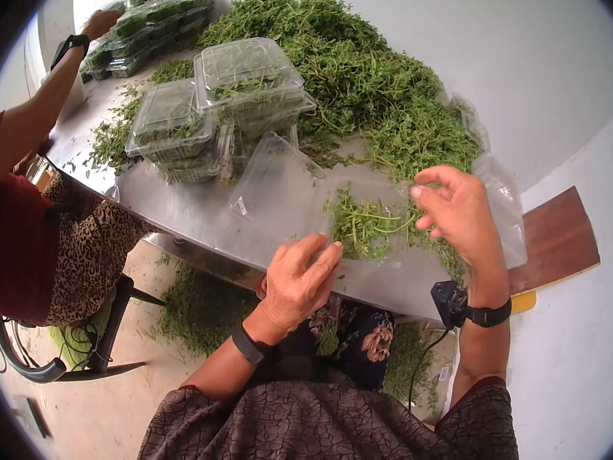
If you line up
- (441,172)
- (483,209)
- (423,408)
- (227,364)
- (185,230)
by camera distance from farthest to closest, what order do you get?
(423,408), (185,230), (227,364), (441,172), (483,209)

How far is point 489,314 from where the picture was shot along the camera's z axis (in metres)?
0.185

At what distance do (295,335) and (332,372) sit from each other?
0.343ft

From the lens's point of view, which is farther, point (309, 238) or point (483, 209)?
point (309, 238)

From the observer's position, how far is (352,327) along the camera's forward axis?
0.487 meters

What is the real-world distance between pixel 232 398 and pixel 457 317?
0.999 ft

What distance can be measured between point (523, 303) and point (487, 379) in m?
0.750

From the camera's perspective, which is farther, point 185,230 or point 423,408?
point 423,408

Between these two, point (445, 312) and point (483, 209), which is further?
point (445, 312)

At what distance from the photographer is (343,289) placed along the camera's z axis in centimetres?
30.8

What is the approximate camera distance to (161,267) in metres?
0.917

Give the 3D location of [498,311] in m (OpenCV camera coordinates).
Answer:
(0.207, 0.090, 0.182)

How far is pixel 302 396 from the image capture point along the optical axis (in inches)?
10.63

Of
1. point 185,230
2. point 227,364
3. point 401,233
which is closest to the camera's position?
point 227,364

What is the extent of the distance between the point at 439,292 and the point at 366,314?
0.866ft

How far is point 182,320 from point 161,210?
0.712 meters

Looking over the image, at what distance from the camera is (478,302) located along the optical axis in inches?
7.62

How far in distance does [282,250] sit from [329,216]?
7.6 cm

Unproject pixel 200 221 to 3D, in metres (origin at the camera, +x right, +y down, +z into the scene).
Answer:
(-0.147, -0.012, 0.304)

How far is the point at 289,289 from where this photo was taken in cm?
25.6

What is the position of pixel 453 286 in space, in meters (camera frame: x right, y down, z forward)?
(0.171, 0.067, 0.232)

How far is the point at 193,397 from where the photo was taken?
214 mm

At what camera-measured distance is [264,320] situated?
0.952 ft
